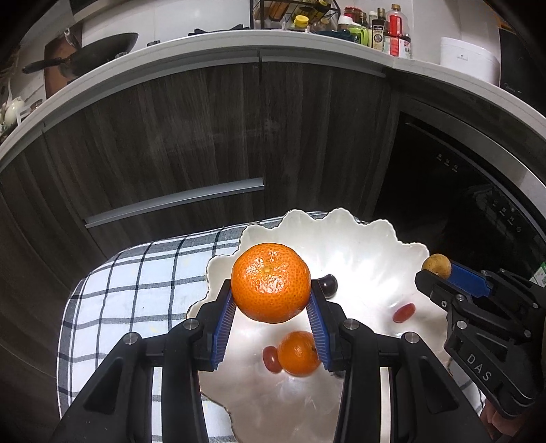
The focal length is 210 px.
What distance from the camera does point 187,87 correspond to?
34.4 cm

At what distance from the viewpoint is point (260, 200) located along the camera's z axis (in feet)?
2.00

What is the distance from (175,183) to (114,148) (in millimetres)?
195

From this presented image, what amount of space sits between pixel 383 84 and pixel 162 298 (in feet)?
2.33

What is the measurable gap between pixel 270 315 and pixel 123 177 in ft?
1.77

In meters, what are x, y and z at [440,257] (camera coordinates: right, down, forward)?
(0.134, 0.019, 0.125)

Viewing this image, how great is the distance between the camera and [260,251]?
0.356 feet

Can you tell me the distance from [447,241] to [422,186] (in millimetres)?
167

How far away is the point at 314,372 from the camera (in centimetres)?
18.1

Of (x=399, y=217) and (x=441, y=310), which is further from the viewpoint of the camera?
(x=399, y=217)

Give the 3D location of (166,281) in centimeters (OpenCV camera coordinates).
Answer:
(-14.9, 6.9, 26.9)

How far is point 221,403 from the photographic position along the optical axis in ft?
0.40

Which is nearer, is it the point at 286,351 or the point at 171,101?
the point at 286,351

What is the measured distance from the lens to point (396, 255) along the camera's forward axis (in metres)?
0.24

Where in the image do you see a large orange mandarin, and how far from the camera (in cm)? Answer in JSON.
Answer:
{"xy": [270, 286], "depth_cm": 9.7}

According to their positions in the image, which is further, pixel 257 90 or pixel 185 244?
pixel 257 90

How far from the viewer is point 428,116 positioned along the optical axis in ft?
1.17

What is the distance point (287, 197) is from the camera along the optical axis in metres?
0.63
